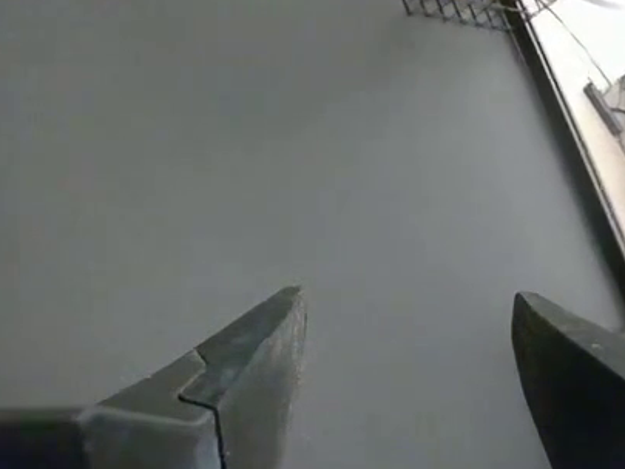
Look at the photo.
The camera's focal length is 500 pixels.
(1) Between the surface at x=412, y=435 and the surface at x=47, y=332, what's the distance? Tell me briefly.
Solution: Around 0.222 m, point to point.
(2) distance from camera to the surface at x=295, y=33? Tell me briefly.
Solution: Estimated at 0.409 m.
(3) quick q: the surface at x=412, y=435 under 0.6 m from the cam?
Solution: yes
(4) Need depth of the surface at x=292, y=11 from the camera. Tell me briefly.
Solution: Close to 0.416 m.
